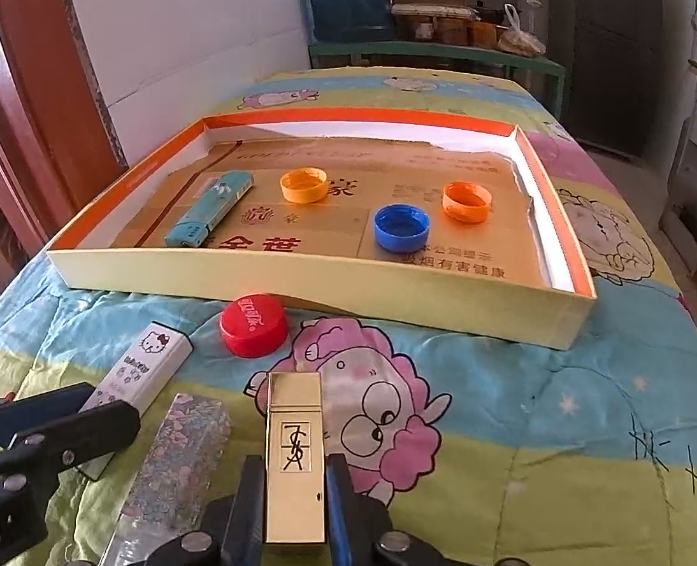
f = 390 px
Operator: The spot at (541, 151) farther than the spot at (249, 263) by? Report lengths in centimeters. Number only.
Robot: 18.3
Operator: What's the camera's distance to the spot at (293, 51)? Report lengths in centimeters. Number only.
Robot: 95.8
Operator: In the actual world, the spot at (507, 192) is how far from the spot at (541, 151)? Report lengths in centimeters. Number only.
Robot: 14.6
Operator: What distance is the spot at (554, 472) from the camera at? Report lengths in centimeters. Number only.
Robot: 12.0
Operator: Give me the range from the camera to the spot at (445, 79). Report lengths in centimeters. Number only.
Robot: 61.5
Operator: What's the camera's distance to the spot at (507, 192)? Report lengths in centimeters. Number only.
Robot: 26.0
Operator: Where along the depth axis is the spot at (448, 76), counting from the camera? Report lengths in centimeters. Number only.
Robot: 64.5
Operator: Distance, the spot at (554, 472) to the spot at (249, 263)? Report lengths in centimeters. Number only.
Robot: 15.2
